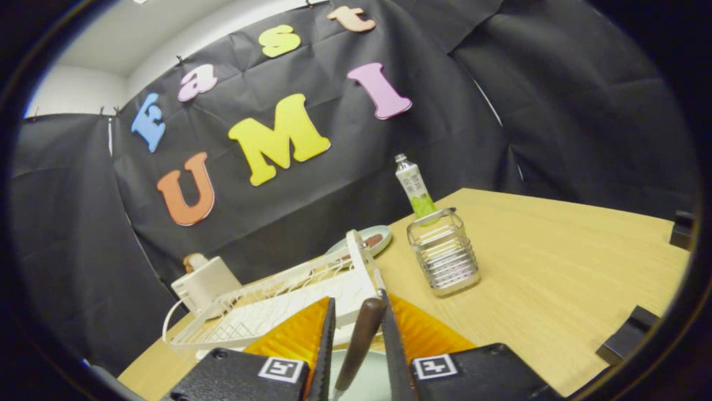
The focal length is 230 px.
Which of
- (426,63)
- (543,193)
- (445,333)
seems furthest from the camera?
(426,63)

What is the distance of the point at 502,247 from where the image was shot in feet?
1.01

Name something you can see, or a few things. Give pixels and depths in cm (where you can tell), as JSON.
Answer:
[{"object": "dish rack", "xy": [272, 301], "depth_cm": 45.8}, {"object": "spoon", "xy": [357, 345]}]

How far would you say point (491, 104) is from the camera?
31.94 inches

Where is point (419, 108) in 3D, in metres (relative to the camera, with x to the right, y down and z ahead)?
(0.258, -0.429, 0.850)

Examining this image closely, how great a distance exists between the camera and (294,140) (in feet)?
2.79

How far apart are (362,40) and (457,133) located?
67.2 centimetres

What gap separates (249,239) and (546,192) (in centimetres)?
124.7

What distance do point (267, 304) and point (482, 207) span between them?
58.0 centimetres

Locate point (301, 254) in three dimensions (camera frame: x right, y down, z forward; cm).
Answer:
(-20.9, 23.9, 85.4)

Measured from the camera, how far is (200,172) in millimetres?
812

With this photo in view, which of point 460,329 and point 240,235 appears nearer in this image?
point 460,329

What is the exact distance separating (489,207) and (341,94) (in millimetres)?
731

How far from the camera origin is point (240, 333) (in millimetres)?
342

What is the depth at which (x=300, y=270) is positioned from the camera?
0.45 metres

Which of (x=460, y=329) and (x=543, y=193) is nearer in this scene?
(x=460, y=329)

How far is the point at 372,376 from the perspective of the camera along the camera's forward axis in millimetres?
165

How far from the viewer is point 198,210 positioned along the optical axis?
0.82m
